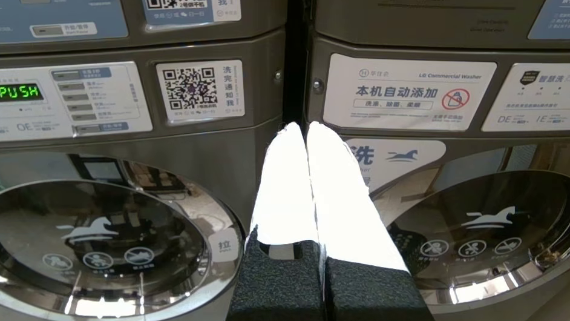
depth reading for the spot at pixel (x=116, y=234)	0.684 m
less depth (the spot at pixel (x=224, y=167) vs the spot at pixel (x=558, y=189))	The spot at pixel (x=224, y=167)
sensor-to-spot at pixel (x=105, y=16) distance	0.388 m
